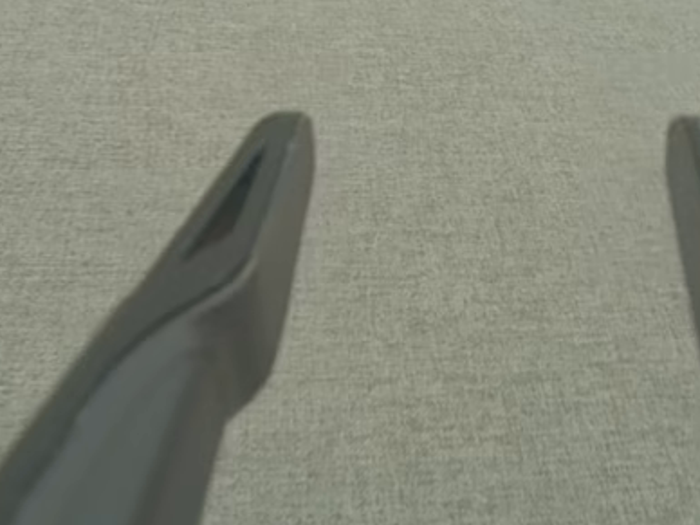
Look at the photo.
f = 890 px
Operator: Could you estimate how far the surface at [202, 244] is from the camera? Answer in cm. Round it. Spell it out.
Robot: Nine centimetres
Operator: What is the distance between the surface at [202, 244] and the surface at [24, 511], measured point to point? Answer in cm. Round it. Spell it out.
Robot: Three centimetres
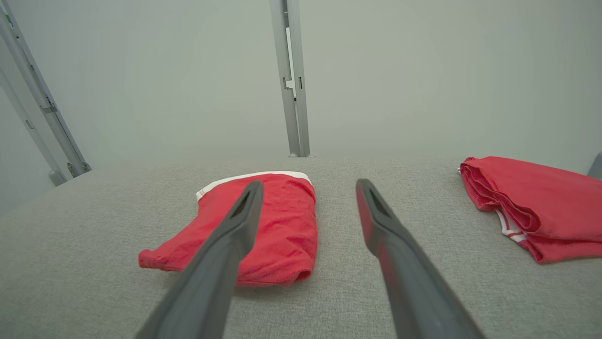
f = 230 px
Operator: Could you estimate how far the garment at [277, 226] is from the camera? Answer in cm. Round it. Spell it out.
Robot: Twenty-five centimetres
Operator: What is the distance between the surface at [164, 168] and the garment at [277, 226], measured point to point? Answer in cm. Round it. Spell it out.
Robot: Forty centimetres
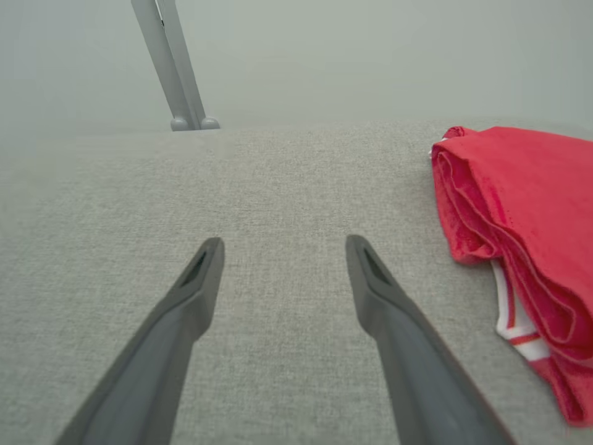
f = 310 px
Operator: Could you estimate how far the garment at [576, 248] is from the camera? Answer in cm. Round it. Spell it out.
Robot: Fifteen centimetres
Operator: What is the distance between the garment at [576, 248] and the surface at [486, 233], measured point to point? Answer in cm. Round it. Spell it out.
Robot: Four centimetres
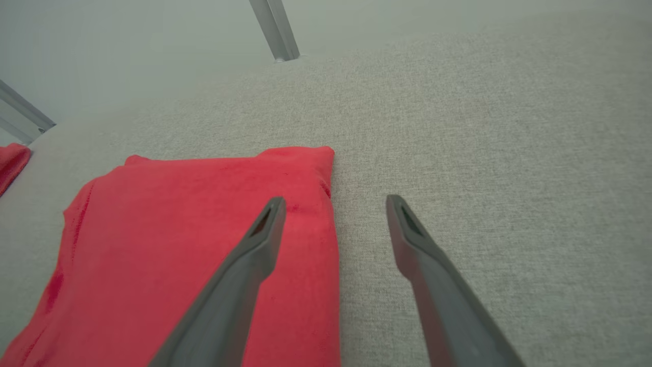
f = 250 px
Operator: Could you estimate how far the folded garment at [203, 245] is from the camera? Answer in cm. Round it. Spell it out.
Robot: Fifteen centimetres
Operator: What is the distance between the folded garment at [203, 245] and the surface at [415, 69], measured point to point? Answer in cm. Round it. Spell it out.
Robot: Twenty-five centimetres
